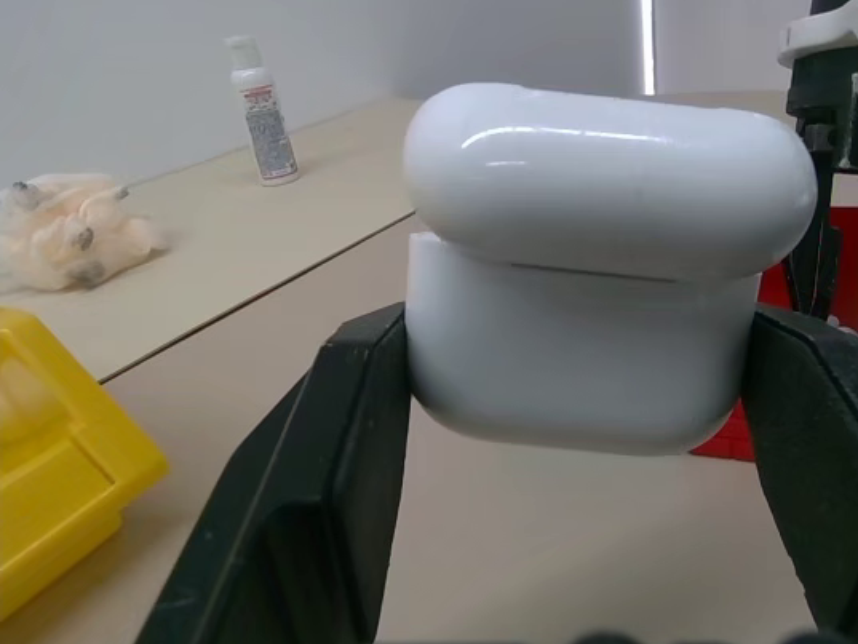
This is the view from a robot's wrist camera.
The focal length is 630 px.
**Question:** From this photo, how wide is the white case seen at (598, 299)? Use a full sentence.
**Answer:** The true width of the white case seen at (598, 299) is 0.048m.

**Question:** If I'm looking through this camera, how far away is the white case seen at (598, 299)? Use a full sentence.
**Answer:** The white case seen at (598, 299) lies at roughly 0.084m from the camera.

